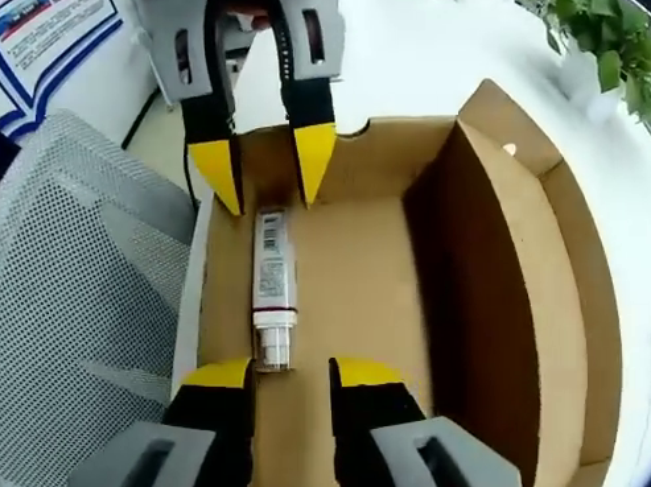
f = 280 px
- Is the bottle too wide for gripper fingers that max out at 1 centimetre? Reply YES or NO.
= YES
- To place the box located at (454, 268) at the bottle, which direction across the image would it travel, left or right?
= left
